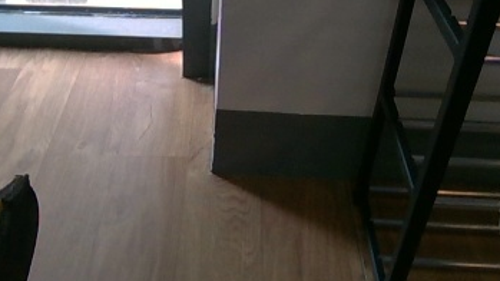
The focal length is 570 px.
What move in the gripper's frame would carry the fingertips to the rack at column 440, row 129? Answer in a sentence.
In the end effector's frame, the offset from the fingertips to the rack at column 440, row 129 is 18.7cm to the right, 21.3cm down and 32.0cm forward.

